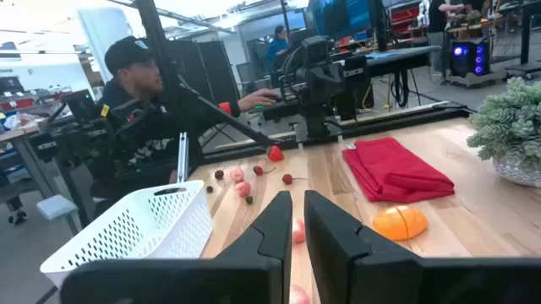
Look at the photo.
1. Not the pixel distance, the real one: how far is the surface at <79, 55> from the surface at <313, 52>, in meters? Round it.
around 4.46 meters
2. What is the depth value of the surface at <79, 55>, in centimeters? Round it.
around 384 centimeters
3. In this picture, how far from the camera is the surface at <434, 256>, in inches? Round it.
around 12 inches
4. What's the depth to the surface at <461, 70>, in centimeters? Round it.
around 426 centimeters
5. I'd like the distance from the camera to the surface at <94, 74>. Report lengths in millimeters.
around 3956 millimeters
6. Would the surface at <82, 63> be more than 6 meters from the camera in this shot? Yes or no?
no
